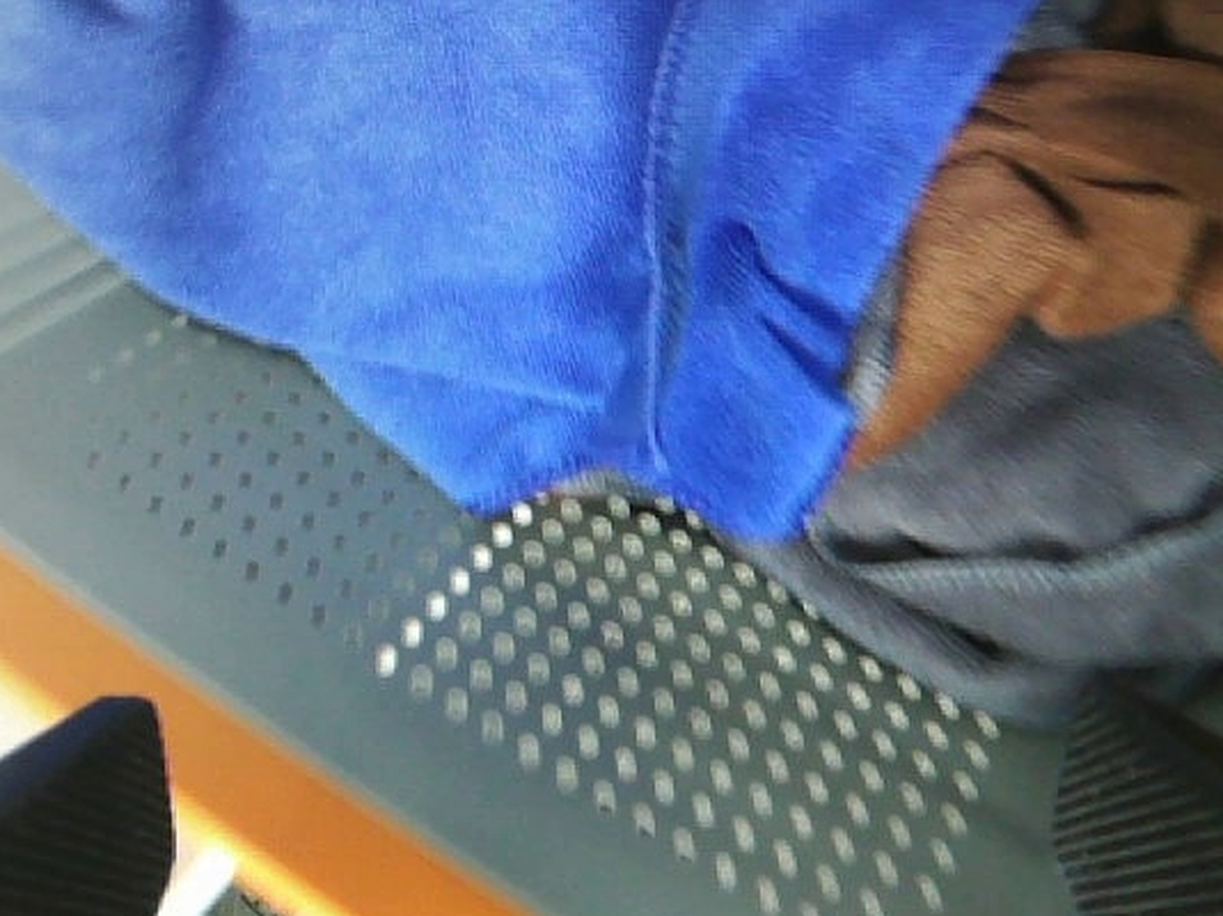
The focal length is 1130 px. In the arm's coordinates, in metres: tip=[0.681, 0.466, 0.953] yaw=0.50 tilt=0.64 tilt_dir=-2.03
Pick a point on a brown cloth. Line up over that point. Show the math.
Brown cloth: at (1123, 182)
Going straight down, the gripper lands at: (1035, 185)
Error right in the picture ≈ 0.015 m
Error up in the picture ≈ 0.002 m
Picture right, in the arm's axes = (cos(yaw), sin(yaw)) = (cos(0.50), sin(0.50)) = (0.878, 0.479)
Picture up, in the arm's axes = (-sin(yaw), cos(yaw)) = (-0.479, 0.878)
Move = error right × picture right + error up × picture up = 0.015 × (0.878, 0.479) + 0.002 × (-0.479, 0.878) = (0.012, 0.009) m
New position = tip + move = (0.681, 0.466) + (0.012, 0.009) = (0.693, 0.475) m
Length of the move = √(0.012² + 0.009²) = 0.015 m
Lined up to begin with (within 0.02 m)? 0.015 < 0.02, so yes
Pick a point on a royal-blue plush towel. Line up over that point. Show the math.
Royal-blue plush towel: at (505, 182)
Going straight down, the gripper lands at: (1035, 185)
Error right in the picture ≈ -0.112 m
Error up in the picture ≈ -0.017 m
Picture right, in the arm's axes = (cos(yaw), sin(yaw)) = (cos(0.50), sin(0.50)) = (0.878, 0.479)
Picture up, in the arm's axes = (-sin(yaw), cos(yaw)) = (-0.479, 0.878)
Move = error right × picture right + error up × picture up = -0.112 × (0.878, 0.479) + (-0.017) × (-0.479, 0.878) = (-0.090, -0.069) m
New position = tip + move = (0.681, 0.466) + (-0.090, -0.069) = (0.591, 0.397) m
Length of the move = √((-0.090)² + (-0.069)²) = 0.113 m
Lined up to begin with (within 0.02 m)? 0.113 ≥ 0.02, so no
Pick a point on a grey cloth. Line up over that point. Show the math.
Grey cloth: at (1075, 527)
Going straight down, the gripper lands at: (1035, 185)
Error right in the picture ≈ 0.031 m
Error up in the picture ≈ -0.059 m
Picture right, in the arm's axes = (cos(yaw), sin(yaw)) = (cos(0.50), sin(0.50)) = (0.878, 0.479)
Picture up, in the arm's axes = (-sin(yaw), cos(yaw)) = (-0.479, 0.878)
Move = error right × picture right + error up × picture up = 0.031 × (0.878, 0.479) + (-0.059) × (-0.479, 0.878) = (0.055, -0.037) m
New position = tip + move = (0.681, 0.466) + (0.055, -0.037) = (0.736, 0.429) m
Length of the move = √(0.055² + (-0.037)²) = 0.066 m
Lined up to begin with (within 0.02 m)? 0.066 ≥ 0.02, so no
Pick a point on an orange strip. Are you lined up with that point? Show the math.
Orange strip: at (344, 859)
Going straight down, the gripper lands at: (1035, 185)
Error right in the picture ≈ -0.076 m
Error up in the picture ≈ -0.114 m
Picture right, in the arm's axes = (cos(yaw), sin(yaw)) = (cos(0.50), sin(0.50)) = (0.878, 0.479)
Picture up, in the arm's axes = (-sin(yaw), cos(yaw)) = (-0.479, 0.878)
Move = error right × picture right + error up × picture up = -0.076 × (0.878, 0.479) + (-0.114) × (-0.479, 0.878) = (-0.012, -0.136) m
New position = tip + move = (0.681, 0.466) + (-0.012, -0.136) = (0.669, 0.330) m
Length of the move = √((-0.012)² + (-0.136)²) = 0.137 m
Lined up (within 0.02 m)? 0.137 ≥ 0.02, so no
